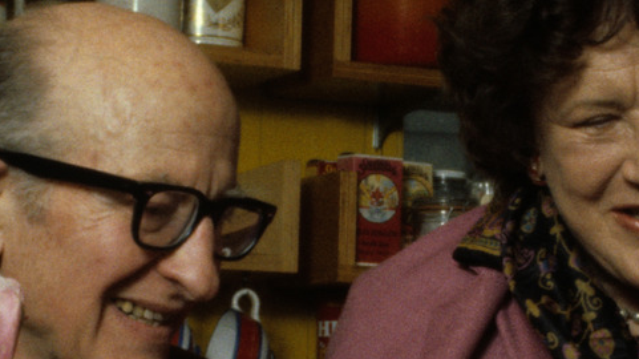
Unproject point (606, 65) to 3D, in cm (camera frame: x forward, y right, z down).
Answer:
(123, 30, -12)

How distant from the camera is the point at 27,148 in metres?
1.05

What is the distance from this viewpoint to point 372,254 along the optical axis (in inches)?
87.0

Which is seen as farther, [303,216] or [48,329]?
[303,216]

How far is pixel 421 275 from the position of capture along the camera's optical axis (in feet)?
4.73

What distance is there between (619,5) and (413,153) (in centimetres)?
129

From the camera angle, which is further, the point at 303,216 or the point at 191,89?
the point at 303,216

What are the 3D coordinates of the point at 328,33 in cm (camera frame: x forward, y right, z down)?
(219, 2, -27)

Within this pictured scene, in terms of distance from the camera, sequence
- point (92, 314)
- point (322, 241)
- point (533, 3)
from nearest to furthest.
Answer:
point (92, 314), point (533, 3), point (322, 241)

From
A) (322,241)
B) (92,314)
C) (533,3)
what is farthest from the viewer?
(322,241)

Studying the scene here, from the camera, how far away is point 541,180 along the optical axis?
4.69ft

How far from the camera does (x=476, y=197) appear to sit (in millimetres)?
2402

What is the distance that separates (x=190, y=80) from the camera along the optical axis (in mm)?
1089

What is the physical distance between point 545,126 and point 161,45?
467mm

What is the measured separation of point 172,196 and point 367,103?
1.48 m

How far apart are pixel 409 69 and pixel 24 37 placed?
47.0 inches

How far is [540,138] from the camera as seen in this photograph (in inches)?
53.6

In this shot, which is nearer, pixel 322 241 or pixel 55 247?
pixel 55 247

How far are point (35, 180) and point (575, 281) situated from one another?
25.0 inches

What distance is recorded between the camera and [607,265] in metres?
1.29

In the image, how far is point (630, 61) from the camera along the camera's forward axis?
1.22 metres

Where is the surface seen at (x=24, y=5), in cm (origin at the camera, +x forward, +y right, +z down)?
(205, -50, -30)

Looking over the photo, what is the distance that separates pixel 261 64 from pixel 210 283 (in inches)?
43.8
